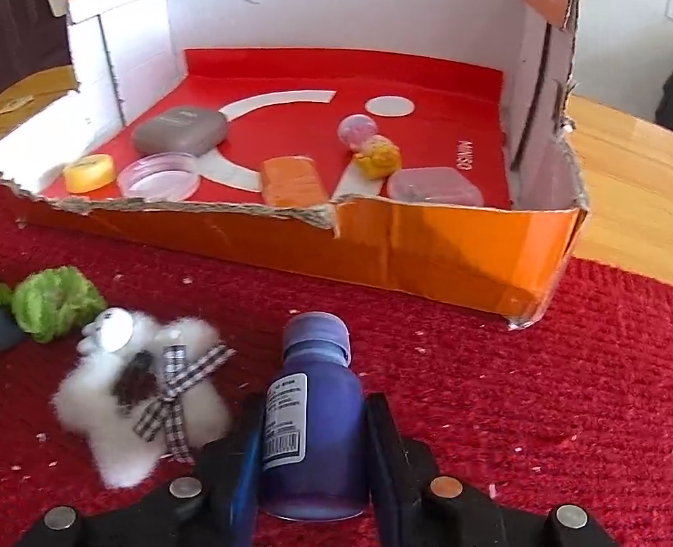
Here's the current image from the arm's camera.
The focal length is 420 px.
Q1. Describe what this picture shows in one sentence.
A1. A gripper is around a purple bottle over a red textured cloth, beside a fluffy white toy with a checked ribbon and in front of an open cardboard box with small items in it.

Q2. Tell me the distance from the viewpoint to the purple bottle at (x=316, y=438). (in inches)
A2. 3.8 inches

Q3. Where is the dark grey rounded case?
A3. It is inside the open cardboard box, next to a clear pinkish round container.

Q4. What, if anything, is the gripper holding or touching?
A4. The gripper is holding a small purple bottle with a white label.

